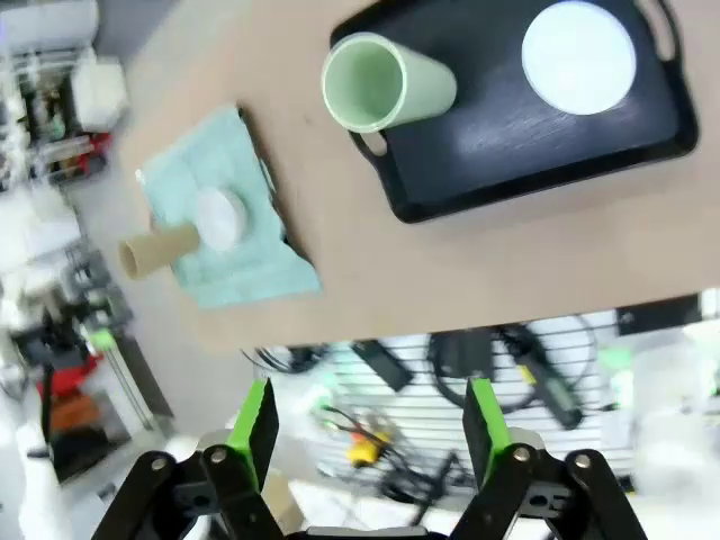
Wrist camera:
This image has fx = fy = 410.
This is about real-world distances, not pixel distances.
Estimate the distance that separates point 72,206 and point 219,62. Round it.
154 inches

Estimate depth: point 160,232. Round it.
28 inches

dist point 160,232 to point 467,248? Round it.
22 inches

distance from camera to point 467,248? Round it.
20 inches

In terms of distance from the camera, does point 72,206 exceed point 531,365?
Yes

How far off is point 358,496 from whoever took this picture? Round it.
40 inches

